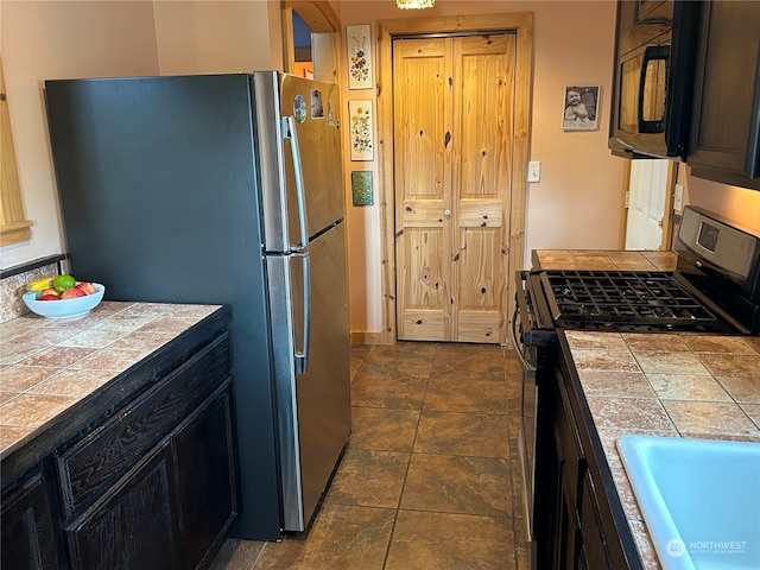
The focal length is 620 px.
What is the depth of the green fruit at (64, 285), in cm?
193.9
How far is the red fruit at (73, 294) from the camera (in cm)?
193.9
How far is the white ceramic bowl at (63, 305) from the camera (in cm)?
189.7
